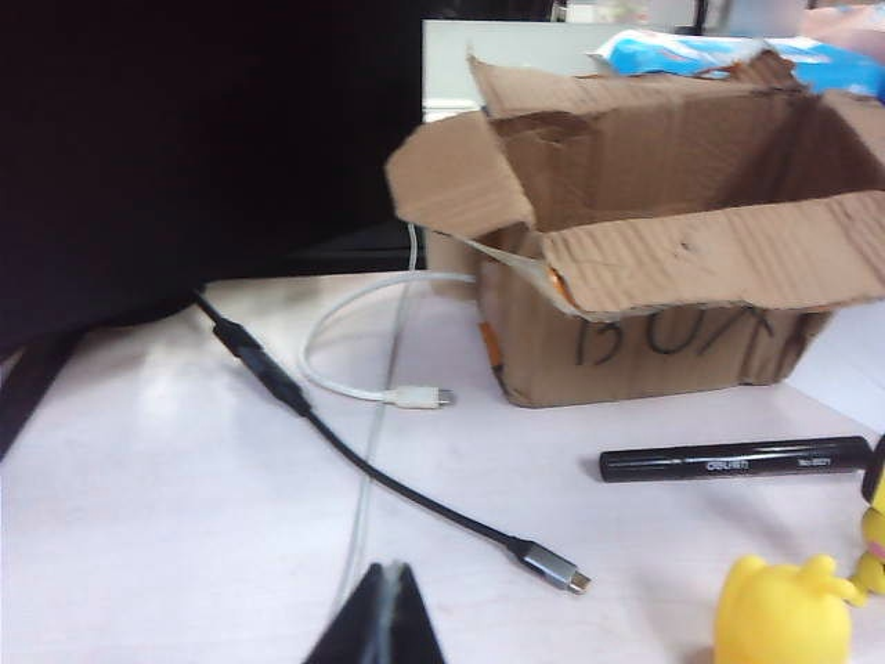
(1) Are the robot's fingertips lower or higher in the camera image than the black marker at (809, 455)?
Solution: Lower.
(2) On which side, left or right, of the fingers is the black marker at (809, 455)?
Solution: Right.
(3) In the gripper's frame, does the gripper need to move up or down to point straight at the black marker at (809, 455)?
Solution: Down.
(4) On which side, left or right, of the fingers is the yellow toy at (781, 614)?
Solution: Right.
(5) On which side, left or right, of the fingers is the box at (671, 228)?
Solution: Right.
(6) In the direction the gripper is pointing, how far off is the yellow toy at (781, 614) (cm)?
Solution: 7.3 cm.
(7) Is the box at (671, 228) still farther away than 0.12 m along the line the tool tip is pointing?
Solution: Yes.
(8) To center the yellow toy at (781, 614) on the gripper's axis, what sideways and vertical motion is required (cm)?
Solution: 11.6 cm right; 10.2 cm down.
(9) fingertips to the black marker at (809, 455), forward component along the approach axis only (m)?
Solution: 0.186 m.
